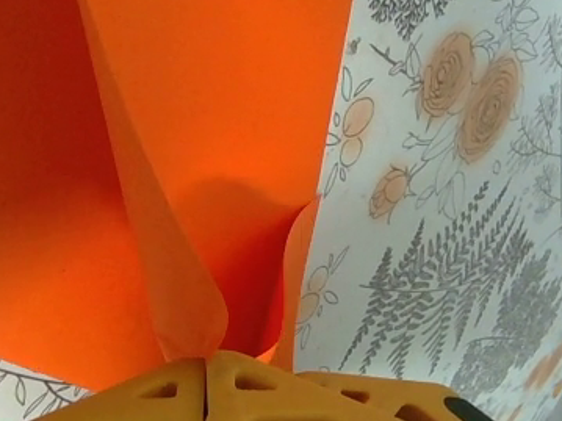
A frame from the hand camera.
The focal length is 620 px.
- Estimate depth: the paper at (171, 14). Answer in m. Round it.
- roughly 0.11m
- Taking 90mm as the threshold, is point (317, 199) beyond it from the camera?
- yep
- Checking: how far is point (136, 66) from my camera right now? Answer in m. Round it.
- roughly 0.11m
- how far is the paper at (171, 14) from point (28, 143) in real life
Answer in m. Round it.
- roughly 0.03m
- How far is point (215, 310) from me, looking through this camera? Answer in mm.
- roughly 104mm
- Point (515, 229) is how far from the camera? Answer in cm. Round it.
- roughly 31cm
